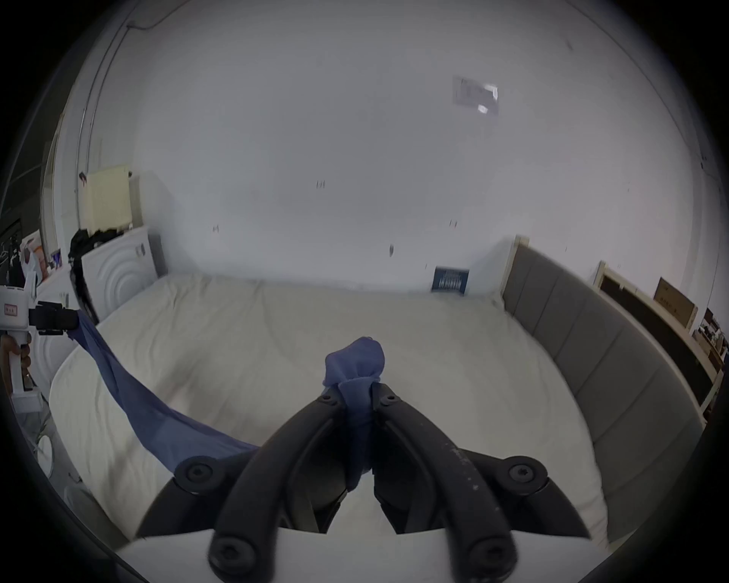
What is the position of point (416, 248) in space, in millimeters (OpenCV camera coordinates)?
(243, -206, 976)

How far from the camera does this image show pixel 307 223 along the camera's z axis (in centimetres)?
96.8

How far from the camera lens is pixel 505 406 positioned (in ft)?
1.393

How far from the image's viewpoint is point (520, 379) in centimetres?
49.2

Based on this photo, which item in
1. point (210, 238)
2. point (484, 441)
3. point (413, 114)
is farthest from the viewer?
point (210, 238)

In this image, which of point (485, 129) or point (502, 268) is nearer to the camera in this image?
point (485, 129)

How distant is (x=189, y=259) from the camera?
1.109 metres

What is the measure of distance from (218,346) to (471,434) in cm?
75.1

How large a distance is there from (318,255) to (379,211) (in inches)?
14.19

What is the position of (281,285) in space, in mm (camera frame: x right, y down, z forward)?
(-402, -30, 987)

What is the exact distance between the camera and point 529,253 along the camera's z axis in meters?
0.727

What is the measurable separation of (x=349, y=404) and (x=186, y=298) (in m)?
1.095

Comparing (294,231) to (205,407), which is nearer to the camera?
(205,407)

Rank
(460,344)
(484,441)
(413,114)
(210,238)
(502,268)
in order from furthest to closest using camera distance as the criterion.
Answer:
1. (210,238)
2. (502,268)
3. (413,114)
4. (460,344)
5. (484,441)

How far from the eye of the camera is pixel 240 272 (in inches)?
43.65

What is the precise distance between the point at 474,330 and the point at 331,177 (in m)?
0.870

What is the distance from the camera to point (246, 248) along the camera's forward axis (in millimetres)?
1043

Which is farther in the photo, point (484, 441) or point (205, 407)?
point (205, 407)

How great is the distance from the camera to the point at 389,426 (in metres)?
0.071

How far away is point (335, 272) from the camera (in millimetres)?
1061

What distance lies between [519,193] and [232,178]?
1438mm

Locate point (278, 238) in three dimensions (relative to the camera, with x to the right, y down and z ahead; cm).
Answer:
(-43.1, -27.1, 100.6)

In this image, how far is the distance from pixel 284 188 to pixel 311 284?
1.642 feet
